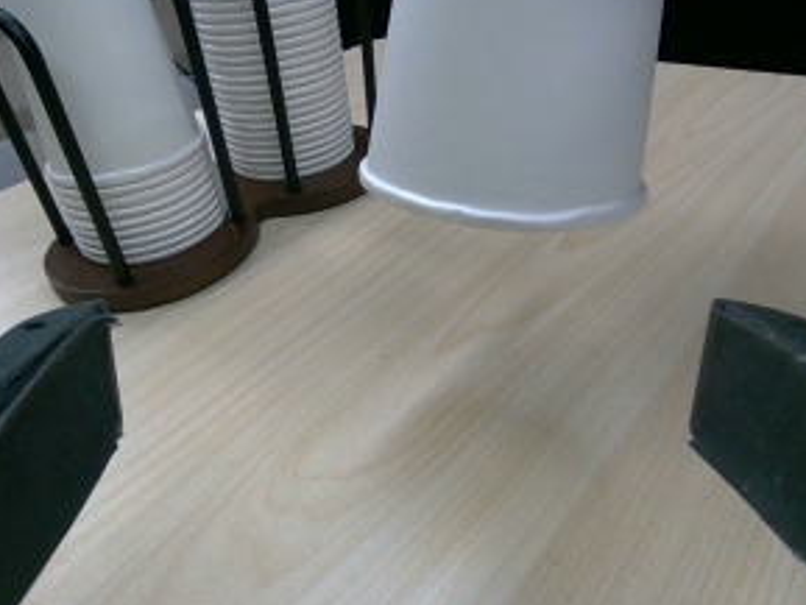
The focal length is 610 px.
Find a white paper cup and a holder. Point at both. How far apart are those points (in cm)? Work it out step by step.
White paper cup: at (514, 101), depth ~ 13.2 cm
Holder: at (132, 285), depth ~ 26.6 cm
Offset in the image plane ~ 14.0 cm
Depth offset = 26.6 - 13.2 = 13.4 cm
Total distance = sqrt(offset in the image plane**2 + depth offset**2) = sqrt(14.0**2 + 13.4**2) = 19.4 cm
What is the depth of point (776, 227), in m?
0.266
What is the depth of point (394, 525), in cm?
16.9
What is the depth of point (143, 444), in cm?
20.5
